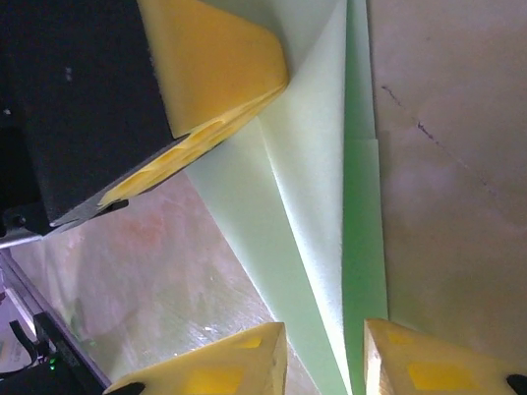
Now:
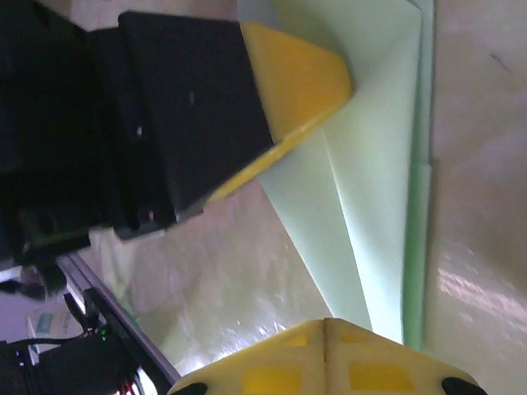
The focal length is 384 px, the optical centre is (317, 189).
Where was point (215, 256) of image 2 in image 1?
[150, 286]
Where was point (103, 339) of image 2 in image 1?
[52, 368]
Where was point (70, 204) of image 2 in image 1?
out of view
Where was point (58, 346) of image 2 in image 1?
[3, 380]
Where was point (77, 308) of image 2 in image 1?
[24, 336]
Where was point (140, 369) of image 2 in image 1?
out of view
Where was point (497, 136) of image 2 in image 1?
[393, 171]
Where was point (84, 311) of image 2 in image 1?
[34, 338]
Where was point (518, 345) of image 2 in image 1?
hidden
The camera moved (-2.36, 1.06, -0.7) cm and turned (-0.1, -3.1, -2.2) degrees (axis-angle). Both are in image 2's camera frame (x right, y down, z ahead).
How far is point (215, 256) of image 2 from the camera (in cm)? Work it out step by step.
In image 1: (150, 286)
Lens distortion: small
With the camera's turn undone = (150, 286) rotated by (0.1, 3.1, 2.2) degrees = (171, 277)
Parallax in x = 171 - 215 = -44 px
Pixels from centre = 171 - 317 = -146 px
Depth = (focal length * move right - pixels from centre * move ahead) / parallax = (384 * (-2.36) - (-146) * (-0.7)) / (-44) = (-906.24 - 102.2) / (-44) = -1008.44 / (-44) = 22.9 cm
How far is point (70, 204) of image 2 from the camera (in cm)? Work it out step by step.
In image 1: out of view, so can't triangulate
Depth ≈ 10.3 cm
